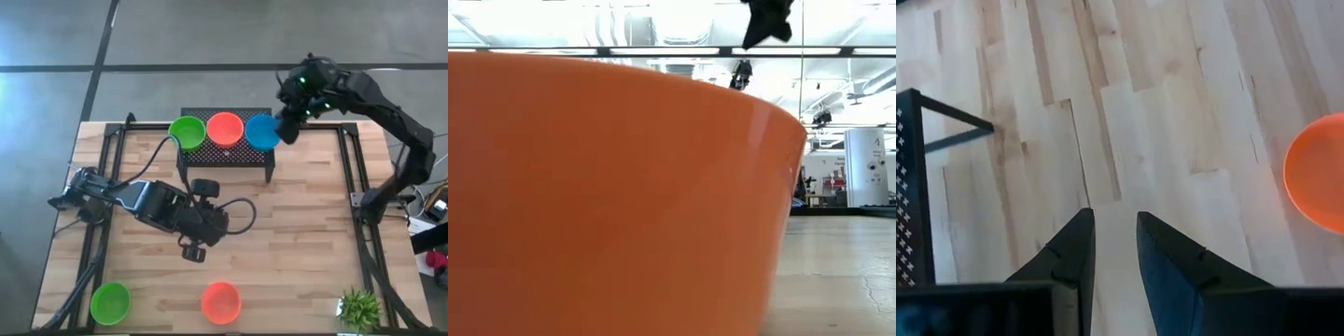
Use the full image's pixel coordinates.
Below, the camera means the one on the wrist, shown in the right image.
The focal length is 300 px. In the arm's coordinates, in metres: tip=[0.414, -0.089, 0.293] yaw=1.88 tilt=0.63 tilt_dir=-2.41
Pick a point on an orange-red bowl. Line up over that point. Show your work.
Orange-red bowl: pixel (1338, 174)
Where the gripper would land: (1166, 234)
Error right in the picture ≈ 0.185 m
Error up in the picture ≈ 0.061 m
Picture right, in the arm's axes = (cos(yaw), sin(yaw)) = (cos(1.88), sin(1.88)) = (-0.304, 0.953)
Picture up, in the arm's axes = (-sin(yaw), cos(yaw)) = (-0.953, -0.304)
Move = error right × picture right + error up × picture up = 0.185 × (-0.304, 0.953) + 0.061 × (-0.953, -0.304) = (-0.114, 0.158) m
Target = tip + move = (0.414, -0.089) + (-0.114, 0.158) = (0.300, 0.069) m
Distance to move = √((-0.114)² + 0.158²) = 0.195 m
Lined up before the move (within 0.02 m)? 0.195 ≥ 0.02, so no
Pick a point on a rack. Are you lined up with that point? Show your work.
Rack: pixel (900, 201)
Where the gripper would land: (1166, 234)
Error right in the picture ≈ -0.250 m
Error up in the picture ≈ 0.032 m
Picture right, in the arm's axes = (cos(yaw), sin(yaw)) = (cos(1.88), sin(1.88)) = (-0.304, 0.953)
Picture up, in the arm's axes = (-sin(yaw), cos(yaw)) = (-0.953, -0.304)
Move = error right × picture right + error up × picture up = -0.250 × (-0.304, 0.953) + 0.032 × (-0.953, -0.304) = (0.046, -0.248) m
Target = tip + move = (0.414, -0.089) + (0.046, -0.248) = (0.460, -0.337) m
Distance to move = √(0.046² + (-0.248)²) = 0.252 m
Lined up (within 0.02 m)? 0.252 ≥ 0.02, so no
